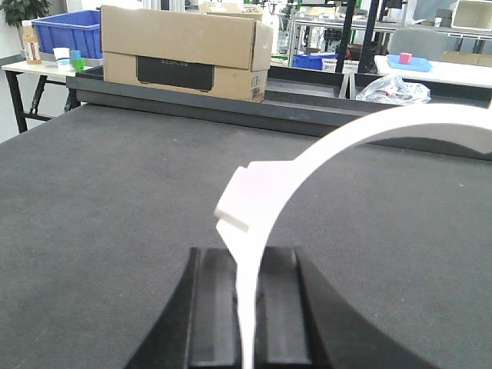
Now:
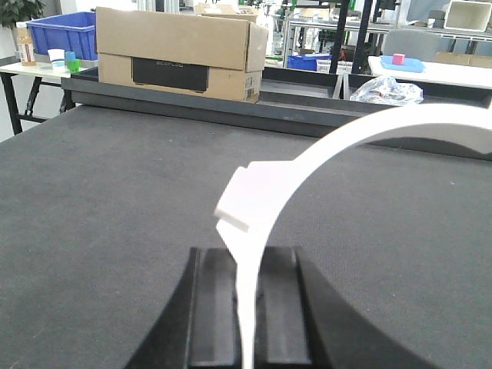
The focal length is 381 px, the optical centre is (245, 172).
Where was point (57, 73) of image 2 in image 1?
[62, 71]
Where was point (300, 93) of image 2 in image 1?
[306, 92]
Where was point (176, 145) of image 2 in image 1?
[181, 145]
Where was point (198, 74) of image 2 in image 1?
[203, 74]
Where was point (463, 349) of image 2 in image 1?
[473, 356]
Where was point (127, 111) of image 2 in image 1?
[132, 110]
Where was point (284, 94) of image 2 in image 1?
[290, 94]
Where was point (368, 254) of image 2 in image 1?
[376, 258]
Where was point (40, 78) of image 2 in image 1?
[45, 77]
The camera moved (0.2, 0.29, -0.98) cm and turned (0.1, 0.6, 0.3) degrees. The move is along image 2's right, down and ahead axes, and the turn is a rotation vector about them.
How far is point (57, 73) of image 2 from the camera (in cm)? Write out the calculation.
Match in image 1: (62, 71)
Lens distortion: small
Without the rotation = (62, 71) rotated by (-0.1, -0.6, -0.3) degrees = (57, 72)
Disparity in y = 72 - 73 = -1 px, too small to triangulate
Depth by eye ≈ 170.9 cm
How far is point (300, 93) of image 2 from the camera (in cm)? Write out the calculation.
Match in image 1: (306, 92)
Lens distortion: small
Without the rotation = (306, 92) rotated by (-0.1, -0.6, -0.3) degrees = (301, 93)
Disparity in x = 301 - 300 = 1 px, too small to triangulate
Depth by eye ≈ 182.6 cm
